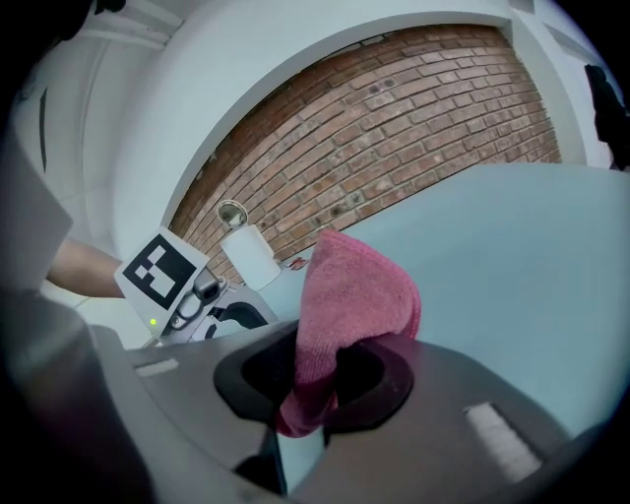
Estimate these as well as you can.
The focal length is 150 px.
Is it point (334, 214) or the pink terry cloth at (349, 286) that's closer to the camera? pink terry cloth at (349, 286)
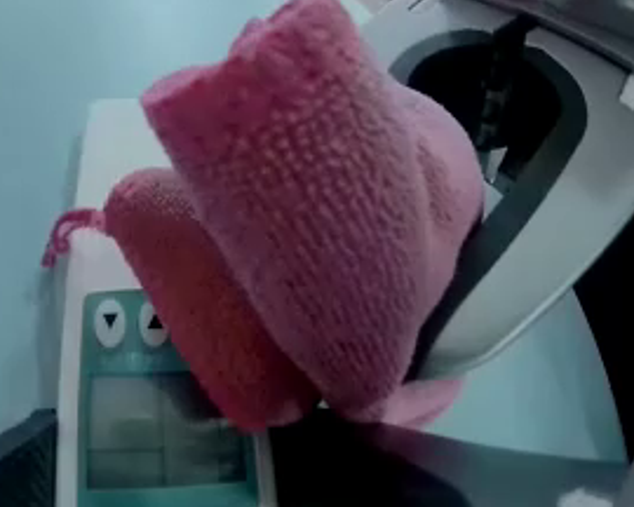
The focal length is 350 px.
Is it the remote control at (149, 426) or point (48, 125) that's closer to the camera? remote control at (149, 426)
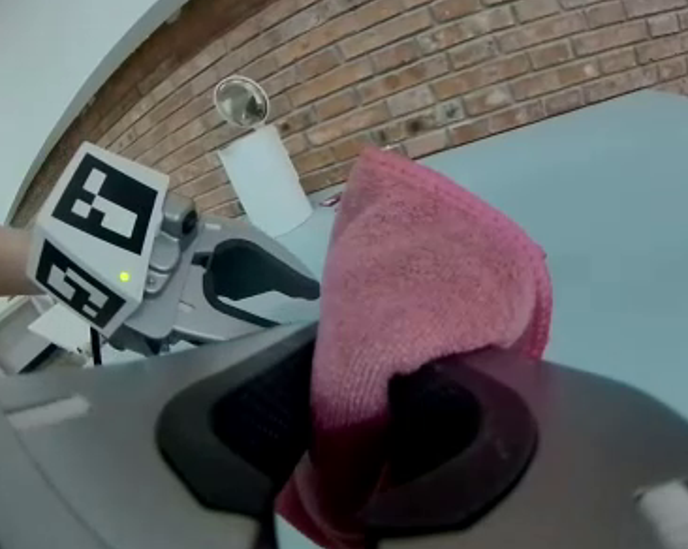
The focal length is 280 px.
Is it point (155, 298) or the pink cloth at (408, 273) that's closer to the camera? pink cloth at (408, 273)
